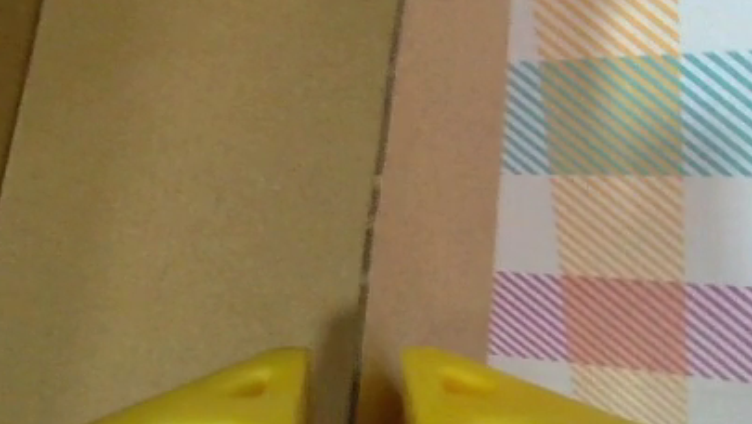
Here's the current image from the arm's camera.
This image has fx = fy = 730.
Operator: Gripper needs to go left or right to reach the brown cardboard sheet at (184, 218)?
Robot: Pretty sure it's left.
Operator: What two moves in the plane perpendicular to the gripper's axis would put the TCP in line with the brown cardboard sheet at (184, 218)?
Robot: Move 3.7 cm to the left and 2.2 cm down.
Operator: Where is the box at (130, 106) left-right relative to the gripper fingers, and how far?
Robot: It's 5.5 cm to the left.
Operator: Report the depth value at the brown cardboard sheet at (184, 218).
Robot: Looks like 16.4 cm.
